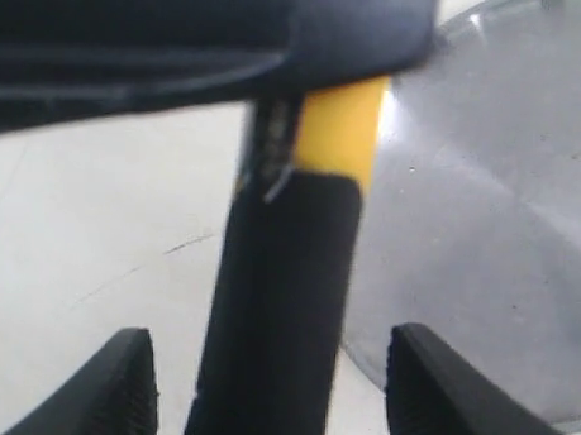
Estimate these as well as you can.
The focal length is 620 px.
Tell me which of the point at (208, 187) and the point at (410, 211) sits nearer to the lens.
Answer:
The point at (410, 211).
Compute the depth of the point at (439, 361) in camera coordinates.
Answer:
10.2cm.
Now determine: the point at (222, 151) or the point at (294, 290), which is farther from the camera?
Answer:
The point at (222, 151).
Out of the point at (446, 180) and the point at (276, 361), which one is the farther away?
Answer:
The point at (446, 180).
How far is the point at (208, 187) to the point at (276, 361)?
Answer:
35.3cm.
